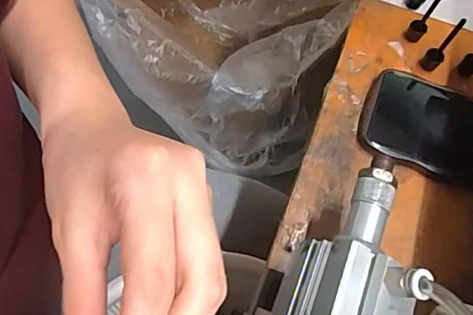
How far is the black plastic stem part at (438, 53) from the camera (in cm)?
38.7
